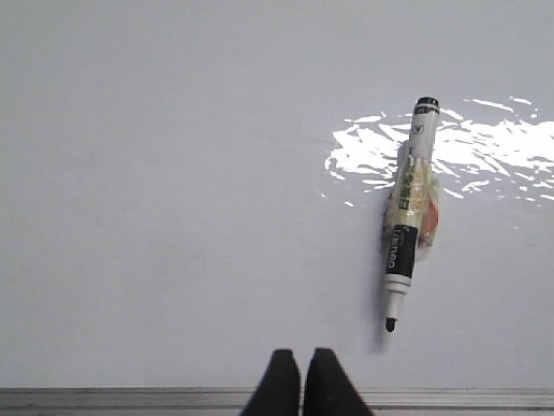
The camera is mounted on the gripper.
Ignoring sideways offset, the marker is ahead of the fingertips along the gripper's axis by 17.6 cm.
To reach the whiteboard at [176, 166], the hand has to go left.
The remaining forward travel before the fingers are even with the whiteboard is 22.3 cm.
Relative to my fingers, the marker is on my right.
